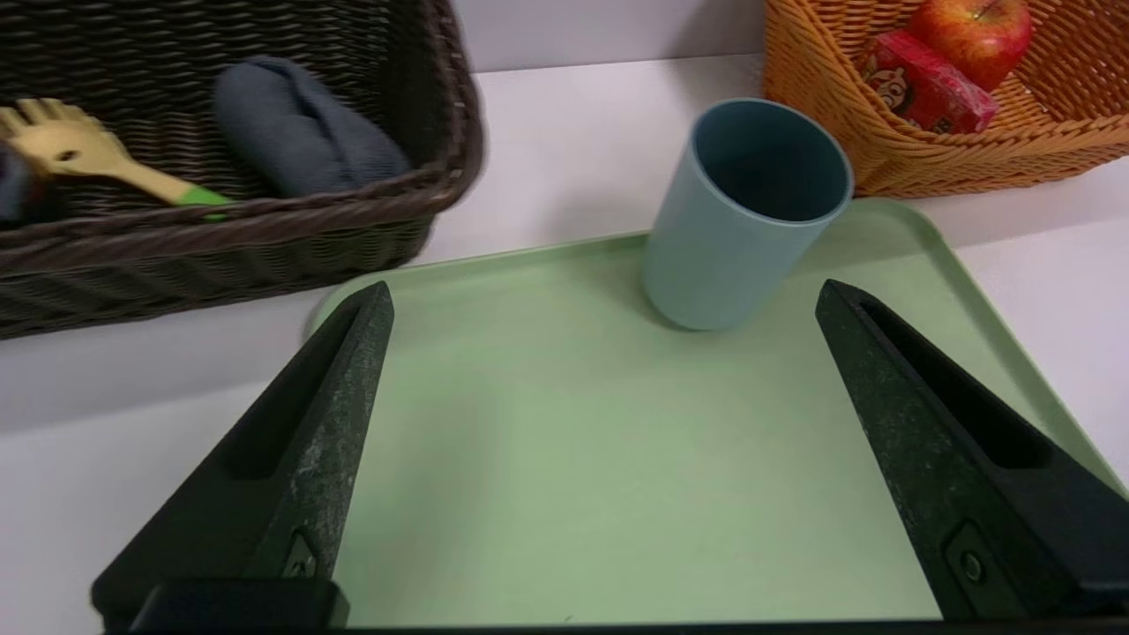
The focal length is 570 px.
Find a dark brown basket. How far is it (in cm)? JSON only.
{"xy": [264, 228], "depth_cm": 20.9}
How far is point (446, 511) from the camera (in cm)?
25.5
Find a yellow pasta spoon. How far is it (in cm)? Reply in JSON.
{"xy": [79, 158], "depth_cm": 28.7}
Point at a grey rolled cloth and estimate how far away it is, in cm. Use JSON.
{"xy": [300, 132], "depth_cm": 29.3}
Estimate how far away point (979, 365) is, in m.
0.327
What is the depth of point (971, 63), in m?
0.380
